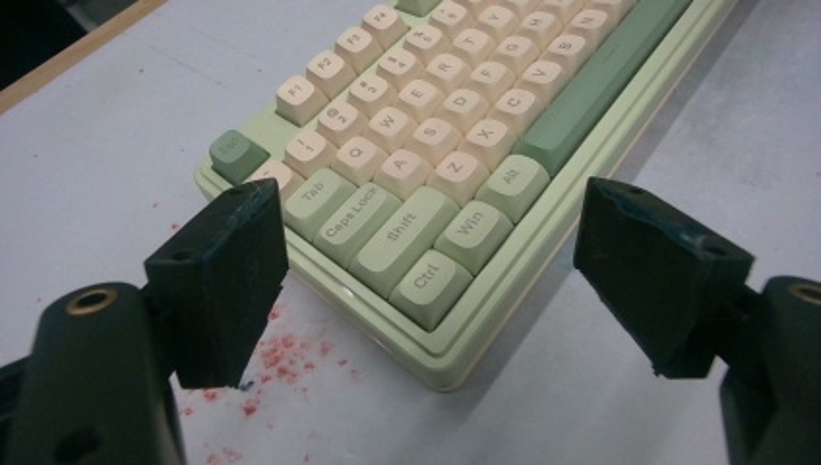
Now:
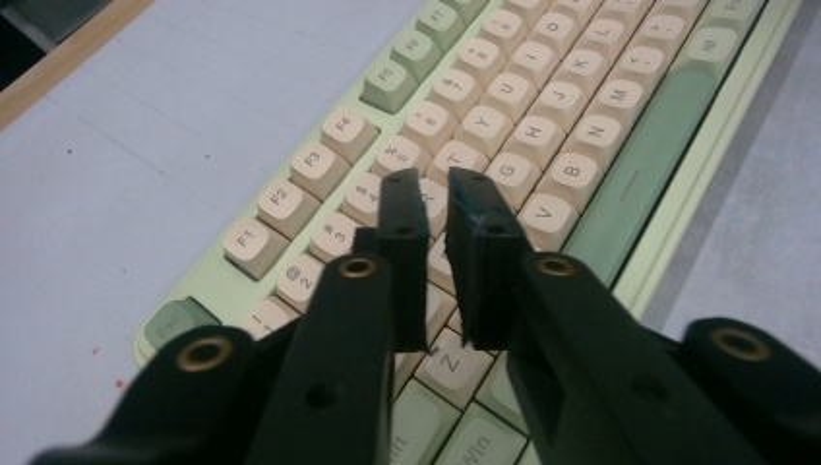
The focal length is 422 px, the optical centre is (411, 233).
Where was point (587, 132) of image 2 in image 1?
[580, 21]
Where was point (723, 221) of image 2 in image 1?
[694, 103]
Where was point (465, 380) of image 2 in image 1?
[466, 176]
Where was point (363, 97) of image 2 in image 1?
[397, 6]
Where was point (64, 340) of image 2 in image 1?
[129, 198]
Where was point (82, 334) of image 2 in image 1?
[144, 194]
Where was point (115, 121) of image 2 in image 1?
[181, 48]
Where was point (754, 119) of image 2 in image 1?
[728, 32]
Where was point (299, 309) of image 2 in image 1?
[334, 140]
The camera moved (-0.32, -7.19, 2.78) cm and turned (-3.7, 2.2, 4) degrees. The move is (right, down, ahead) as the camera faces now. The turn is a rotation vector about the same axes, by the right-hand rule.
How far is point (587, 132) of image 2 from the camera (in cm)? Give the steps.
Same point in image 1: (580, 21)
Lens distortion: small
Without the rotation = (580, 21) rotated by (3.7, -2.2, -4) degrees = (551, -22)
Shift in y = -22 − 132 = -154 px
Pixels from centre = -22 − 233 = -255 px
Depth = (focal length × move down − pixels from centre × move ahead) / shift = (422 × (-7.19) − (-255) × 2.78) / (-154) = (-3034.18 − (-708.9)) / (-154) = -2325.28 / (-154) = 15.1 cm
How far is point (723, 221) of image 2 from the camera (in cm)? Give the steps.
Same point in image 1: (694, 103)
Lens distortion: small
Without the rotation = (694, 103) rotated by (3.7, -2.2, -4) degrees = (667, 57)
Shift in y = 57 − 221 = -164 px
Pixels from centre = 57 − 233 = -176 px
Depth = (focal length × move down − pixels from centre × move ahead) / shift = (422 × (-7.19) − (-176) × 2.78) / (-164) = (-3034.18 − (-489.28)) / (-164) = -2544.9 / (-164) = 15.5 cm
